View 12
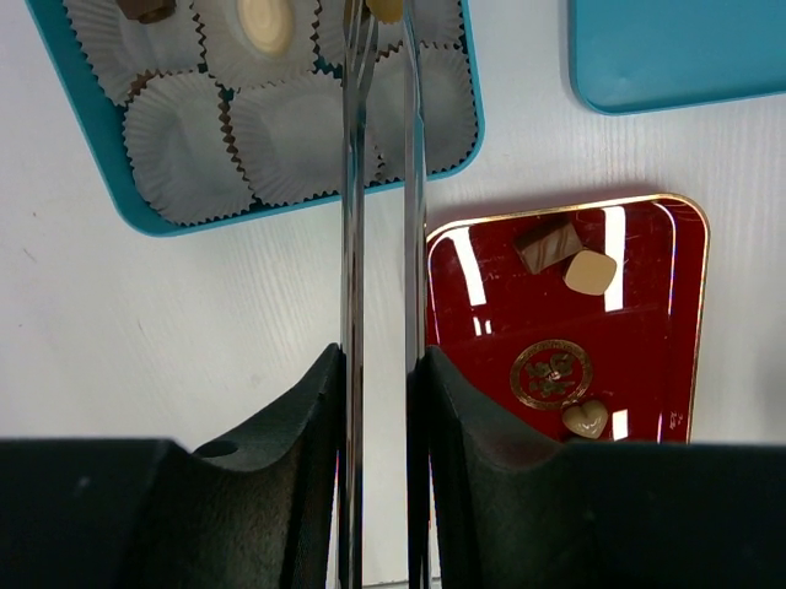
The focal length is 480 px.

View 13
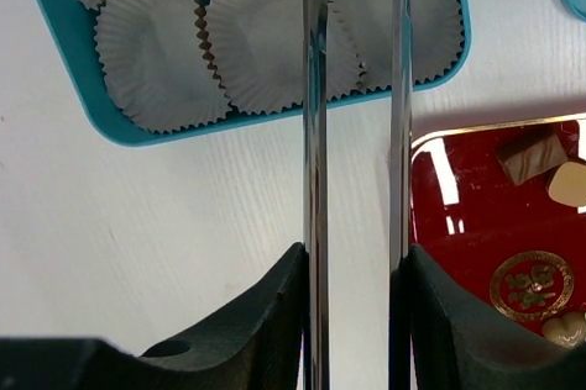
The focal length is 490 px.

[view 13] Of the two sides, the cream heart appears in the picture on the right.
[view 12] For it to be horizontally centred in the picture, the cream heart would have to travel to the left.
